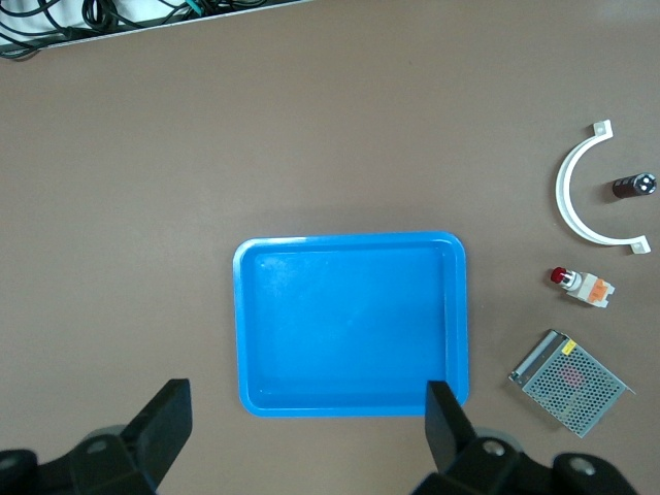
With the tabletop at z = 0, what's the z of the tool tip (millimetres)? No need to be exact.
442 mm
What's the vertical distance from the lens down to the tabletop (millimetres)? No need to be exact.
604 mm
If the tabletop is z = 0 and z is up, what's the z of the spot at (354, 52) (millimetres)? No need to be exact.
0 mm
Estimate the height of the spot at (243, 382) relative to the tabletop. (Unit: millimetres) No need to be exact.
30 mm
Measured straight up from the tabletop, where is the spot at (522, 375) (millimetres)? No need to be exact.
20 mm
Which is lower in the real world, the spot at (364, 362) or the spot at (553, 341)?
The spot at (364, 362)
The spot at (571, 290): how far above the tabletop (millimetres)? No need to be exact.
23 mm
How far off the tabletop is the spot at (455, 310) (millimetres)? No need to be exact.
26 mm
